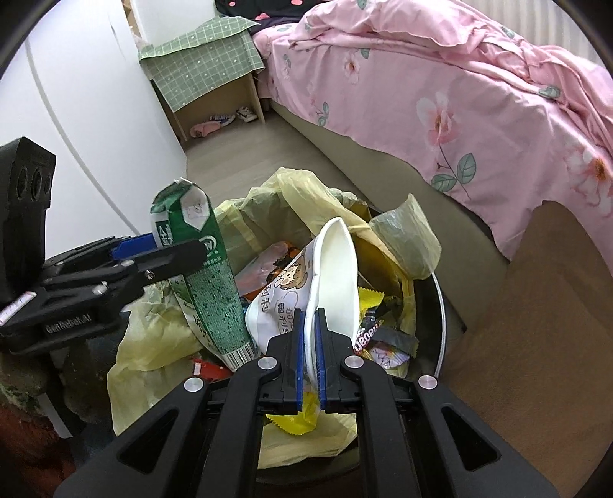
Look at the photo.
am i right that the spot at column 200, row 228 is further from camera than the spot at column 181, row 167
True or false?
False

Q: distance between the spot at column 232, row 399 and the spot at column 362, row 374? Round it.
4 centimetres

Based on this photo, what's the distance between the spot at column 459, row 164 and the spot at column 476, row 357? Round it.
39 centimetres

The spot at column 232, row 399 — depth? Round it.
6 centimetres

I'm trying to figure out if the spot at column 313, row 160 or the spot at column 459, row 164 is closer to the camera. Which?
The spot at column 459, row 164

